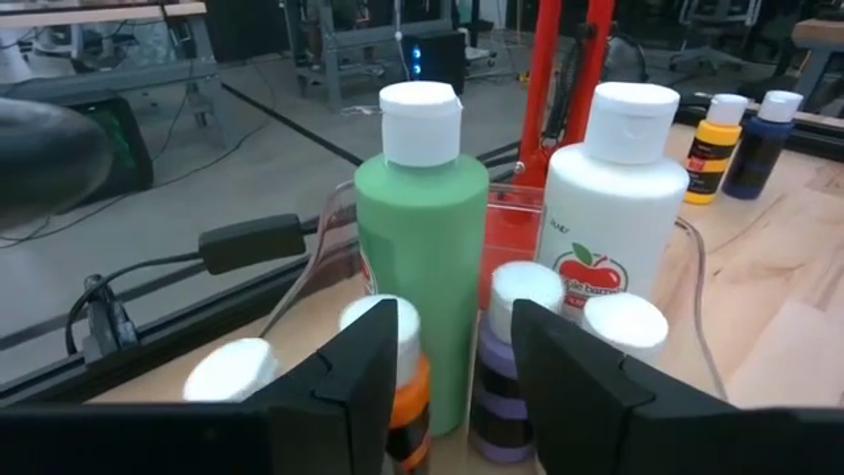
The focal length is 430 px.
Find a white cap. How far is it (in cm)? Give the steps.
Location: (420, 103)
Opposite edges: (383, 124), (460, 124)
Apparent size = 460 - 383 = 77 px
True size ~ 2.6 cm
Distance = focal length * true size / apparent size = 430 * 2.6 / 77 = 14.5 cm
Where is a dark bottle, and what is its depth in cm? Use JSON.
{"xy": [769, 127], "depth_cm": 38.9}
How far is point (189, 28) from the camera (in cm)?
244.7
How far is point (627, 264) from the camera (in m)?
0.16
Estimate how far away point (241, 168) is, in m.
2.57
